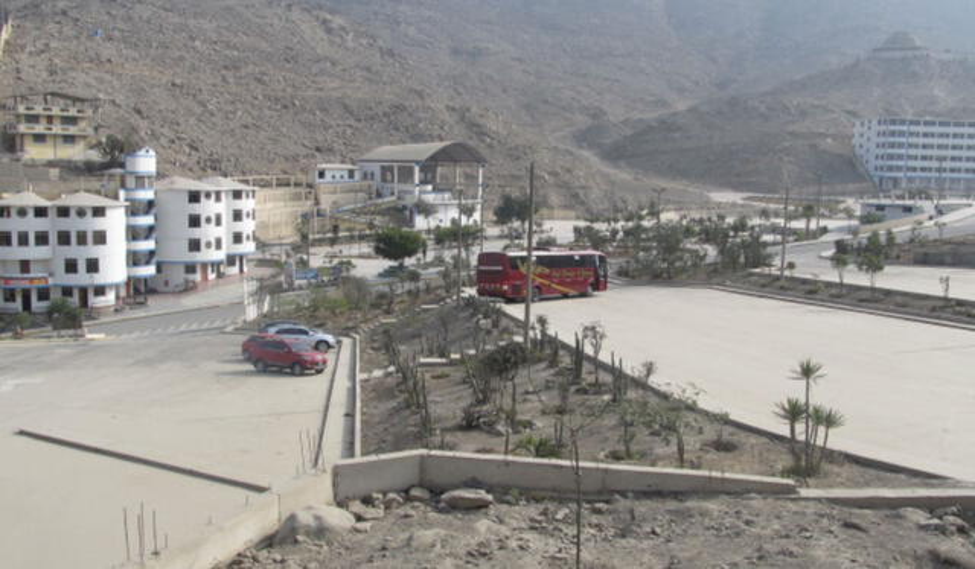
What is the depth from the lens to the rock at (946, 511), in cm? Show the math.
Edges: (930, 510), (962, 511)
True size across the view ≈ 36.3 cm
Size in the image = √((962 - 930)² + (511 - 510)²) = 32 px
Focal length ≈ 1000 px
Distance = focal length × true size / size in the image = 1000 × 36.3 / 32 = 1134.4 cm
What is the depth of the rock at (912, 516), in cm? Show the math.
Edges: (898, 509), (928, 521)
True size across the view ≈ 36.7 cm
Size in the image = √((928 - 898)² + (521 - 509)²) = 32 px
Distance = focal length × true size / size in the image = 1000 × 36.7 / 32 = 1146.9 cm
